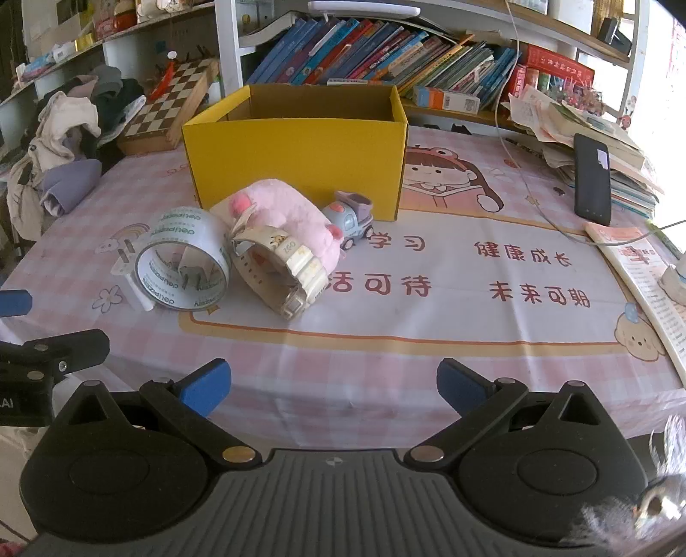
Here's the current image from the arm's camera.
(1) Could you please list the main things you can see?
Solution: I can see an open box, a plush toy, rolls of tape, a toy vehicle, a phone, books, papers, a checkered board and some clothes.
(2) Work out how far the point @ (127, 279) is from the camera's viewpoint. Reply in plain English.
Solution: Roughly 24 cm from the viewpoint.
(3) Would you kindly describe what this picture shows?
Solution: The picture shows a gripper's open jaws in front of a cluttered desk with a patterned cover, where a few small items sit before an open box and shelves of books stand behind.
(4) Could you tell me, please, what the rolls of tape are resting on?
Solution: They are resting on the desk, which has a pink and white checked cover.
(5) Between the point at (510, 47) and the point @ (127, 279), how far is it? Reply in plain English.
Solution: It's about 87 cm.
